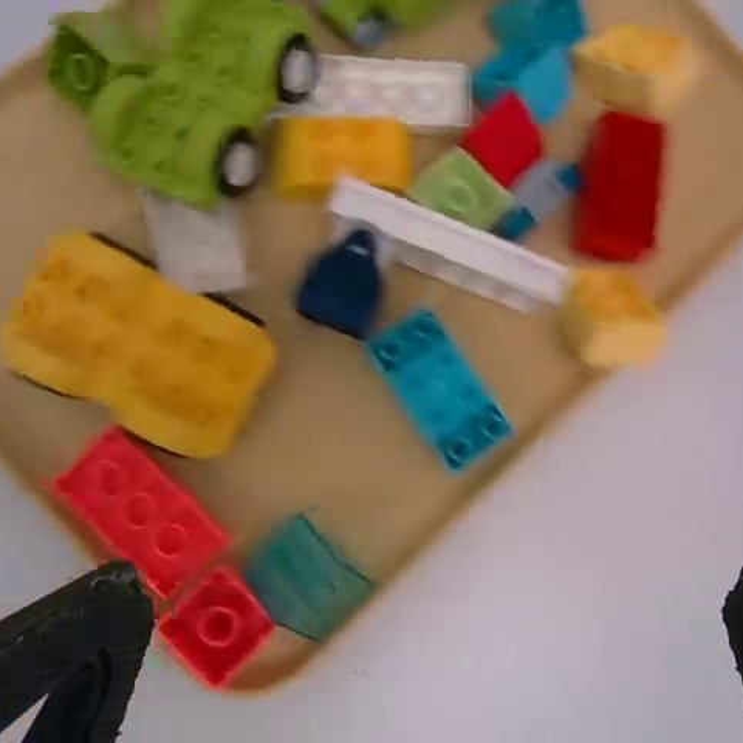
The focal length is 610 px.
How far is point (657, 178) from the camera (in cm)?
27.1
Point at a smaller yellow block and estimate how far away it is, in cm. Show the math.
Location: (338, 154)
Endpoints: (273, 158), (412, 158)
Size in the image = 412 - 273 = 139 px
Physical size ≈ 6.0 cm
Depth = focal length * physical size / size in the image = 610 * 6.0 / 139 = 26.3 cm
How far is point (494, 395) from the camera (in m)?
0.267
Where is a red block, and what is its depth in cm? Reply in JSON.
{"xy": [140, 511], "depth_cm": 22.9}
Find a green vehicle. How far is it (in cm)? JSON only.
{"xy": [205, 118], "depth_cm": 23.0}
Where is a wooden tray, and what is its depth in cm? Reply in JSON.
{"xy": [373, 482], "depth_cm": 25.5}
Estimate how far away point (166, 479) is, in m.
0.230
